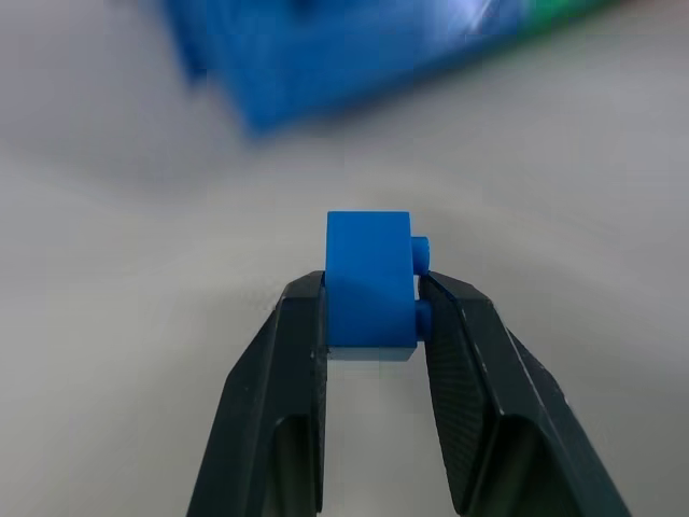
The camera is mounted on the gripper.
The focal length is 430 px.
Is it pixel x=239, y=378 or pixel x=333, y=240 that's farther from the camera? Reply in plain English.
Pixel x=333, y=240, I'd say.
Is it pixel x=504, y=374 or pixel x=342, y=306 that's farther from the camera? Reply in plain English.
Pixel x=342, y=306, I'd say.
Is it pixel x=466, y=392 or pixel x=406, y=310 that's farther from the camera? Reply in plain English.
Pixel x=406, y=310, I'd say.
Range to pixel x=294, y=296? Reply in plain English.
Approximately 7.6 centimeters.
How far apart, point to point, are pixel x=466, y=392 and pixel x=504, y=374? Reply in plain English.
Around 0.7 centimeters.
